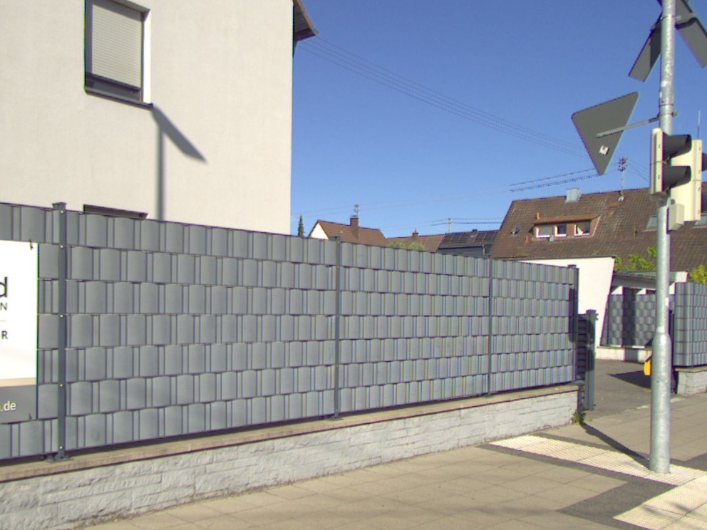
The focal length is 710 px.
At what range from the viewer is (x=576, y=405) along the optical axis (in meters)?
9.33

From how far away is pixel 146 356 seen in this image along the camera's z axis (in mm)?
4455

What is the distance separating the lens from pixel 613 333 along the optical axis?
851 inches

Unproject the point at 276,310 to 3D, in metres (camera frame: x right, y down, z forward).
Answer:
(-0.60, 0.34, 5.45)

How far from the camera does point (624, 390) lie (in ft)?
41.8

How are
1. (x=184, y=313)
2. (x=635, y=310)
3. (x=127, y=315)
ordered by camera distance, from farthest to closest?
(x=635, y=310)
(x=184, y=313)
(x=127, y=315)

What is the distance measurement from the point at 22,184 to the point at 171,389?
5.37 metres

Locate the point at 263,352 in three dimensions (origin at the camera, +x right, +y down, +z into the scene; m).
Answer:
(-0.68, 0.64, 5.28)

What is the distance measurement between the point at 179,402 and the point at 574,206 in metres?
57.3

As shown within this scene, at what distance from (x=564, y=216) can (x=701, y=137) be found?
51.4 metres

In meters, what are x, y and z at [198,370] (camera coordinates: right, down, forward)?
(-1.07, 0.70, 4.77)

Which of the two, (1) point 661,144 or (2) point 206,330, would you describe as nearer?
(2) point 206,330

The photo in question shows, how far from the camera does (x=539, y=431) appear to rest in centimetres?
833

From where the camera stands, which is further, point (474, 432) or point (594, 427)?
point (594, 427)

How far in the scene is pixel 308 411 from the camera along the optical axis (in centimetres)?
564

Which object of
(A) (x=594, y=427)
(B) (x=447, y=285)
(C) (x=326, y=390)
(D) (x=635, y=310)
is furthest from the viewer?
(D) (x=635, y=310)

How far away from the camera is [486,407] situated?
765 centimetres

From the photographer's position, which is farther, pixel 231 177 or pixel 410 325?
pixel 231 177

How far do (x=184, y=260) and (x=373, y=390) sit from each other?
2303mm

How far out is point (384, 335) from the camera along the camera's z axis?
644 centimetres

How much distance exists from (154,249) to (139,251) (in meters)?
0.12

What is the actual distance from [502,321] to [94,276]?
16.6 feet

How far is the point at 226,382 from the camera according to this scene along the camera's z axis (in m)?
4.99
